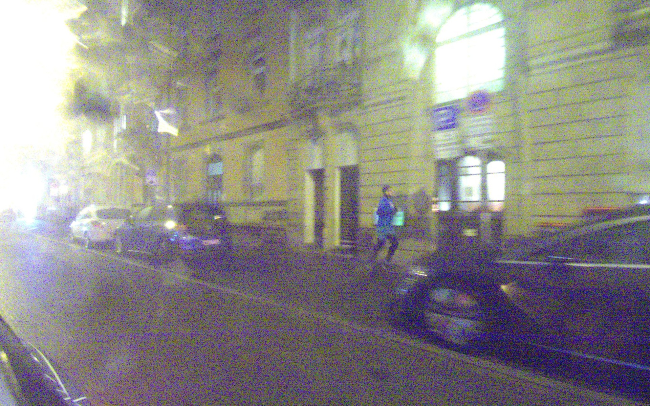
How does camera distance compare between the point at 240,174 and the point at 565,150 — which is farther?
the point at 240,174

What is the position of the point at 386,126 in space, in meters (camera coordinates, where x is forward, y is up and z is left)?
(8.52, 1.86, -1.67)

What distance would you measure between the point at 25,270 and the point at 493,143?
10.3m

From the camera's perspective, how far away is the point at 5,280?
6826 millimetres

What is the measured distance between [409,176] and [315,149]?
3481 millimetres

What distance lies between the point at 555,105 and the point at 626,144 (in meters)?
1.25

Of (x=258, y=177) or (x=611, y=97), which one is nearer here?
(x=611, y=97)

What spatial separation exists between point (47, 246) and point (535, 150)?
1620 cm

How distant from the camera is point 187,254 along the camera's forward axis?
26.8 feet

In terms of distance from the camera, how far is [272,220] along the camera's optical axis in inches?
449

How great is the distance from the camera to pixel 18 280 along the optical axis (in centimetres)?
682

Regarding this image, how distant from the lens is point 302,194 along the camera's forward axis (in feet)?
34.9

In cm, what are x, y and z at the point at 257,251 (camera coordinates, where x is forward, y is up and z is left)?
(1092, -155, 202)

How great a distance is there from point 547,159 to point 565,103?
3.27 ft

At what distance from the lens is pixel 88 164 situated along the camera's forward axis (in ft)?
86.1

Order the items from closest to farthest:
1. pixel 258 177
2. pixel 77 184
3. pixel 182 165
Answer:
1. pixel 258 177
2. pixel 182 165
3. pixel 77 184

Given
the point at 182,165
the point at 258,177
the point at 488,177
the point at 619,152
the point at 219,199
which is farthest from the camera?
the point at 182,165

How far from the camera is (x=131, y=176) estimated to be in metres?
19.7

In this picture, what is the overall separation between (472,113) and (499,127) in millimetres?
462

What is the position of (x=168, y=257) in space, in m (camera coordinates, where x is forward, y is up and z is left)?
(8.06, -1.30, 3.62)

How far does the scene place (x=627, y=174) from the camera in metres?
5.51

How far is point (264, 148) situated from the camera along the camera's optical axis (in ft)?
38.5

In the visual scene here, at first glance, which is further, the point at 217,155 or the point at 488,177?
the point at 217,155
